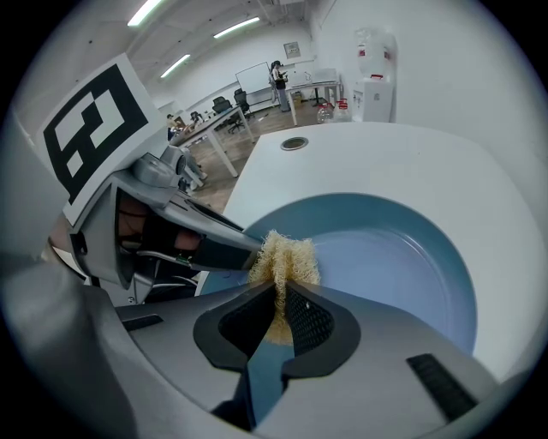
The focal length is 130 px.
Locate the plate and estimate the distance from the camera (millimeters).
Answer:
(386, 256), 106 millimeters

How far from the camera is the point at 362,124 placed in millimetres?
268

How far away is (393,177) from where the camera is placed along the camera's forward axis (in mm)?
157

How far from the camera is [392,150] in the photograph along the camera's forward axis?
0.621 feet

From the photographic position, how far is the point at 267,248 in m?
0.121

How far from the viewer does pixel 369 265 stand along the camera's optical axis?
0.354 feet

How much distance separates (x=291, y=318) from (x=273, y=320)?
0.022 m

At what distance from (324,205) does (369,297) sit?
0.322 ft

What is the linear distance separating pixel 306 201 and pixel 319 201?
0.045ft

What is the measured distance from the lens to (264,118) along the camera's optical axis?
3284 mm

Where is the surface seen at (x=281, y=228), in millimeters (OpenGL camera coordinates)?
(1, -10, -133)

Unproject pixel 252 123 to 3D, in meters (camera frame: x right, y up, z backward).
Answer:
(-0.829, 2.766, -3.241)

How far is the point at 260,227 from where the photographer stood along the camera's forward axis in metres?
0.129

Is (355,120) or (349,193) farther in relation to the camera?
(355,120)

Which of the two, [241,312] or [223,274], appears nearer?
[241,312]

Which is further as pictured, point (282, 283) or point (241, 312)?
point (282, 283)

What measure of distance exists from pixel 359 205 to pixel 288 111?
14.622 feet

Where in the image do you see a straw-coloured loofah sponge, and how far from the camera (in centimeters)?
[282,262], 11.4 centimeters

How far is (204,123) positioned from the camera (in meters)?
1.665
